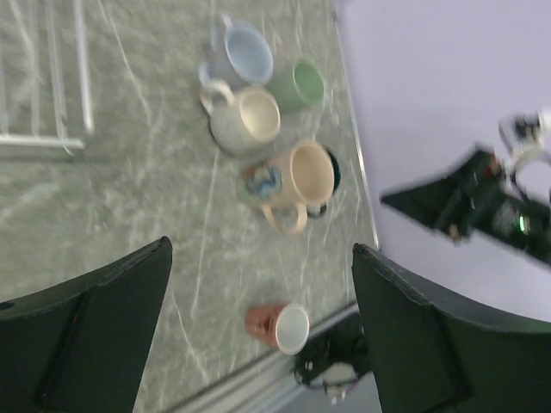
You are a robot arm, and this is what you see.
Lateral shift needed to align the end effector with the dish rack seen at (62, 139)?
Left: 24.9 cm.
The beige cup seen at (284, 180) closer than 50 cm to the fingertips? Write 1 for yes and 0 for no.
1
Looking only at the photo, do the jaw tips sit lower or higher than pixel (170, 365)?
Higher.
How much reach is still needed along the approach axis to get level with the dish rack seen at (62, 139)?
23.1 cm.
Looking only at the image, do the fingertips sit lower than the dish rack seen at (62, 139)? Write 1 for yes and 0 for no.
1.
